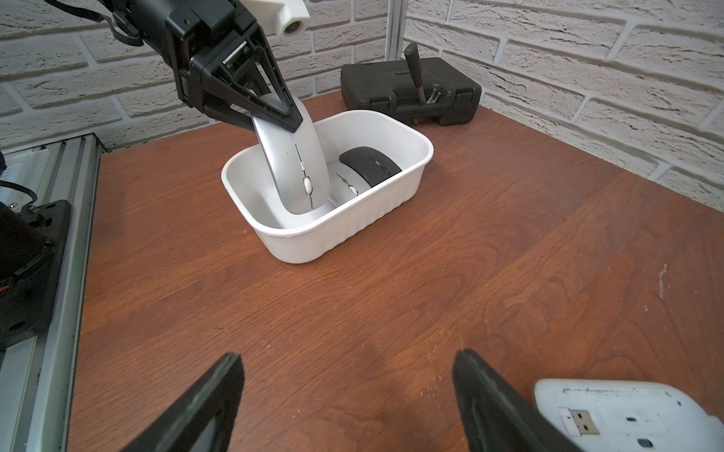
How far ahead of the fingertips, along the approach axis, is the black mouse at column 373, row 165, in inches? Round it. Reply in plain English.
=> In the pointing direction, the distance still to close between the jaws and the black mouse at column 373, row 165 is 12 in.
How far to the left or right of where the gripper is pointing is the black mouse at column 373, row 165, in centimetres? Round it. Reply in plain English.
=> I need to move sideways to line up with the black mouse at column 373, row 165, and the move is 3 cm to the right.
